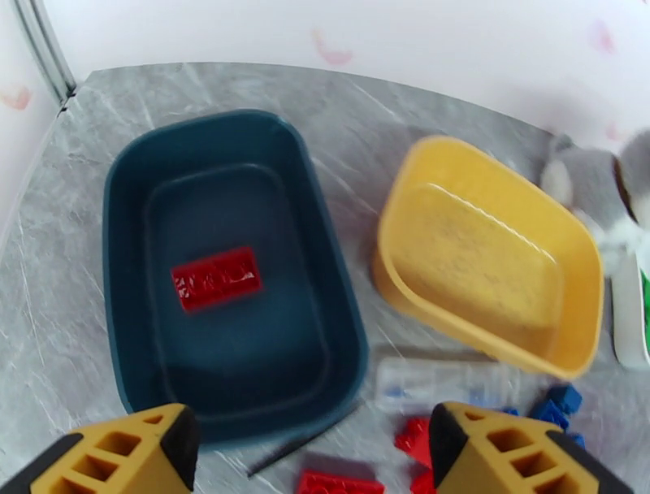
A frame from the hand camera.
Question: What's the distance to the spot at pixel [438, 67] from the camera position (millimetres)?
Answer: Close to 356 millimetres.

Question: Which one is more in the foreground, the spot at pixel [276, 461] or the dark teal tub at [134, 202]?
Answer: The spot at pixel [276, 461] sits closer.

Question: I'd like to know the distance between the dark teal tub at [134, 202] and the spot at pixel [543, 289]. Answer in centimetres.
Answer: approx 41.5 centimetres

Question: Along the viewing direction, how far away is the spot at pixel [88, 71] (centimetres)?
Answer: Roughly 35.9 centimetres.

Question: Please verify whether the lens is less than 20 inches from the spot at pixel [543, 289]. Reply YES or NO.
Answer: YES.

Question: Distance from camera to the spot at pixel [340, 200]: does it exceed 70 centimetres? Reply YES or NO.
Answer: NO.

